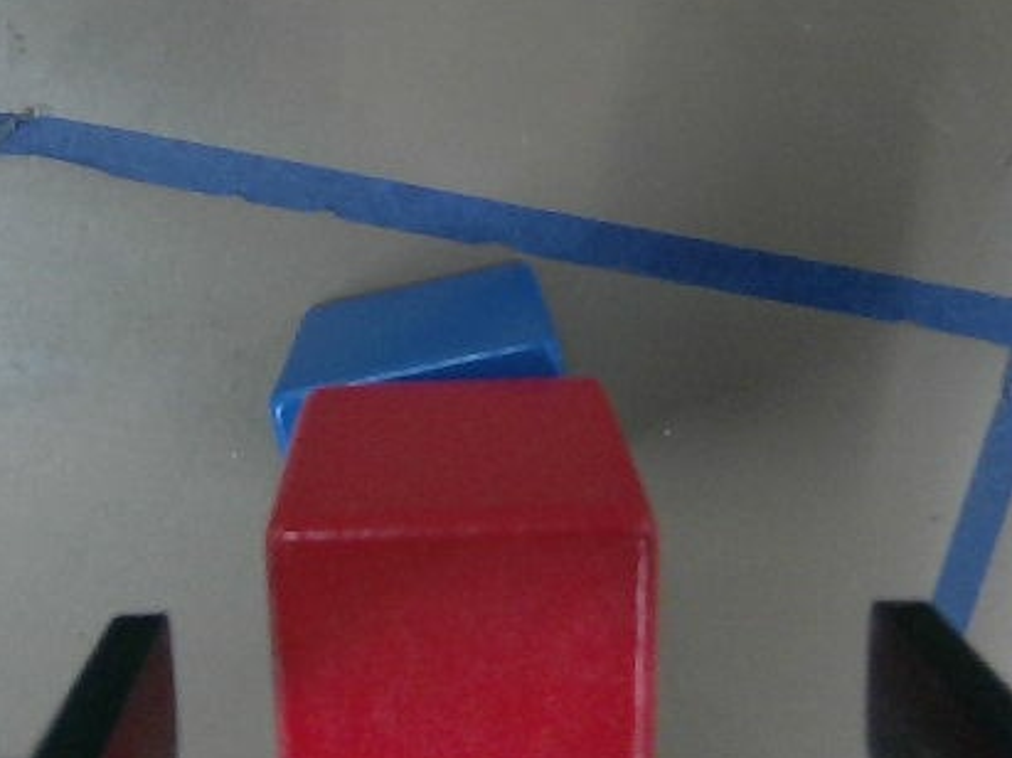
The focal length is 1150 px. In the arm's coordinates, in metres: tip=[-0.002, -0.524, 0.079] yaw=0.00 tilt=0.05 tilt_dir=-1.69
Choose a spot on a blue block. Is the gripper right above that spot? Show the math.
Blue block: at (481, 326)
Going straight down, the gripper lands at: (512, 633)
Error right in the image: about -0.002 m
Error up in the image: about 0.033 m
Image right, in the arm's axes = (cos(yaw), sin(yaw)) = (cos(0.00), sin(0.00)) = (1.000, 0.000)
Image up, in the arm's axes = (-sin(yaw), cos(yaw)) = (0.000, 1.000)
Move = error right * image right + error up * image up = -0.002 * (1.000, 0.000) + 0.033 * (0.000, 1.000) = (-0.002, 0.033) m
New position = tip + move = (-0.002, -0.524) + (-0.002, 0.033) = (-0.004, -0.491) m
Length of the move = sqrt((-0.002)^2 + 0.033^2) = 0.033 m
Lined up (within 0.02 m)? 0.033 >= 0.02, so no
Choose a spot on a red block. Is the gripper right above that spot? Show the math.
Red block: at (464, 542)
Going straight down, the gripper lands at: (512, 633)
Error right in the image: about -0.007 m
Error up in the image: about 0.021 m
Image right, in the arm's axes = (cos(yaw), sin(yaw)) = (cos(0.00), sin(0.00)) = (1.000, 0.000)
Image up, in the arm's axes = (-sin(yaw), cos(yaw)) = (0.000, 1.000)
Move = error right * image right + error up * image up = -0.007 * (1.000, 0.000) + 0.021 * (0.000, 1.000) = (-0.007, 0.021) m
New position = tip + move = (-0.002, -0.524) + (-0.007, 0.021) = (-0.009, -0.503) m
Length of the move = sqrt((-0.007)^2 + 0.021^2) = 0.022 m
Lined up (within 0.02 m)? 0.022 >= 0.02, so no
